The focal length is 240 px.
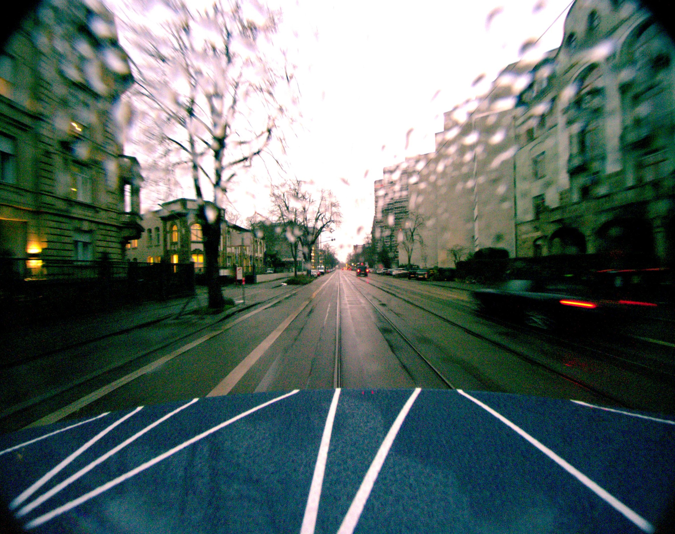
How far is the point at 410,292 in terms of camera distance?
580 inches

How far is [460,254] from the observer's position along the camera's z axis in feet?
111

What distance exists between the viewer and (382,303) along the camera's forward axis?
10.9 metres

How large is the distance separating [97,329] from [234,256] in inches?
1103

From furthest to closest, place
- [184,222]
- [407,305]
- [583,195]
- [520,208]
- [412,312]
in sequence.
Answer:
1. [184,222]
2. [520,208]
3. [583,195]
4. [407,305]
5. [412,312]

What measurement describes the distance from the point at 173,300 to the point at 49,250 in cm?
649

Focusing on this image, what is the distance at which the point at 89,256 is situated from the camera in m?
14.4

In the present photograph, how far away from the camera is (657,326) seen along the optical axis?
4.02 m

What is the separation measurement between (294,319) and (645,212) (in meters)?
17.4

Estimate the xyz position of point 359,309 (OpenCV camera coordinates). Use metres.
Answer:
(0.83, 1.57, 9.38)

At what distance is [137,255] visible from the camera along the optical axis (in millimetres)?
31534

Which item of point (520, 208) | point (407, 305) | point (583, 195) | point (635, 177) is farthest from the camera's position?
point (520, 208)

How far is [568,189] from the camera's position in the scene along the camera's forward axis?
17037 mm

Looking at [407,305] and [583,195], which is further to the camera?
[583,195]

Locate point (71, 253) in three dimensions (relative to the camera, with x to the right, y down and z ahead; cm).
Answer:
(-1475, -92, 1309)

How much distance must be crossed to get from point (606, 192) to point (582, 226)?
2637 mm

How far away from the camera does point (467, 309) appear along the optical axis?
905 centimetres

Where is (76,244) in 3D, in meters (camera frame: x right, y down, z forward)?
(-15.53, -1.49, 14.01)

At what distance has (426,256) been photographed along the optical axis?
50.8 m

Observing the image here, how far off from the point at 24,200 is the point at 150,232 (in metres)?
21.3

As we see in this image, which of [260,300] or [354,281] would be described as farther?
[354,281]

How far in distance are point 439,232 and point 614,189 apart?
2871cm

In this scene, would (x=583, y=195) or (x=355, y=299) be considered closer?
(x=355, y=299)
